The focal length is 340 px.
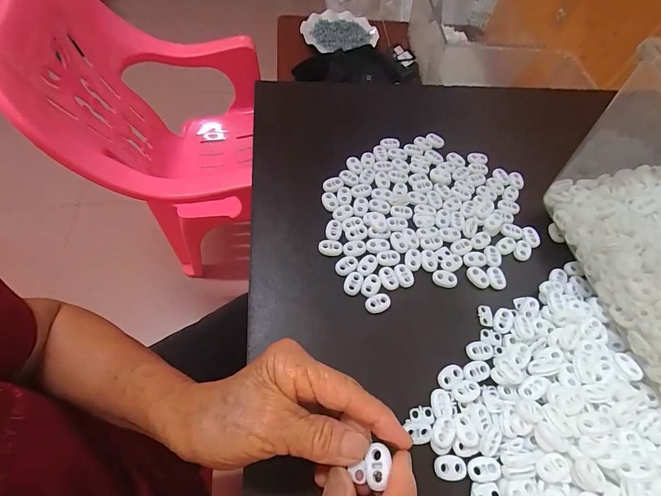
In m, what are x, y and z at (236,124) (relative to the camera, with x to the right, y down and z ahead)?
(-0.300, -0.397, 1.085)

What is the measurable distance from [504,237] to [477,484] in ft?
0.71

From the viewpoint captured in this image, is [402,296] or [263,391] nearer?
[263,391]

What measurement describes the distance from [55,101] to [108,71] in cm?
21.9

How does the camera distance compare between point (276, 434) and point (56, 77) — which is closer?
point (276, 434)

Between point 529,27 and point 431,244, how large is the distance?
1006 millimetres

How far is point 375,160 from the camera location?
37.3cm

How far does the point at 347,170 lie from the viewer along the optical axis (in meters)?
0.36

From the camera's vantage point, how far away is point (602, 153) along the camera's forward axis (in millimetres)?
398

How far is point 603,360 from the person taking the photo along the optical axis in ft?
0.88

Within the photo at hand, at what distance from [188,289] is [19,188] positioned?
0.83 meters

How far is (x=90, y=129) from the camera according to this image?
2.309 ft

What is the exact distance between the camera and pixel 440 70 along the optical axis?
68.9 centimetres

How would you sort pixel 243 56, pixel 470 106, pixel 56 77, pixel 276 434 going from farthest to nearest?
pixel 243 56 → pixel 56 77 → pixel 470 106 → pixel 276 434

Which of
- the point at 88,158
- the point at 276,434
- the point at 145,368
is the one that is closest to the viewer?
the point at 276,434

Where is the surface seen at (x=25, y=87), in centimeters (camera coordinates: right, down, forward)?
(-52.5, -27.6, 58.2)

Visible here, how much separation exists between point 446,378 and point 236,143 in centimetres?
94.9

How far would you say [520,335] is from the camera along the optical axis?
0.29 m

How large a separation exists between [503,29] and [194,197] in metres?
0.96

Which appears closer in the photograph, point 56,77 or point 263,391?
point 263,391

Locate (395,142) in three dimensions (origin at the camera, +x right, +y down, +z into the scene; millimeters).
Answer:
(74, -121, 390)

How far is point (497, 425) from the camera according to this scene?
25.0 cm

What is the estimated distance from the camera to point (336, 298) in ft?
0.98
